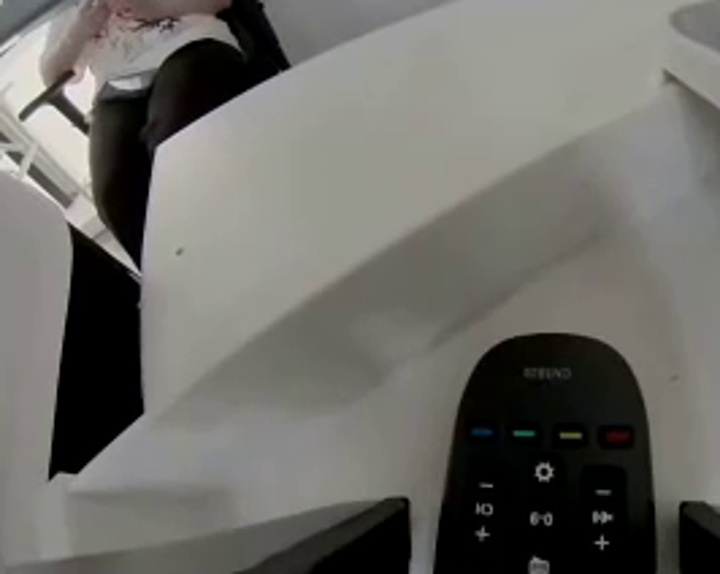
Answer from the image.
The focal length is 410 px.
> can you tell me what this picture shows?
a black remote control with coloured buttons lies on a white surface between dark gripper fingers, with a person in dark trousers in the background.
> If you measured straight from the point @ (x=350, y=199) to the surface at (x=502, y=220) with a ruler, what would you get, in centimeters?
9.3 centimeters
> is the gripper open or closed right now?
it's open
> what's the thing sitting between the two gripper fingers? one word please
remote
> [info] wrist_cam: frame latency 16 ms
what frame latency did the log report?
16 ms
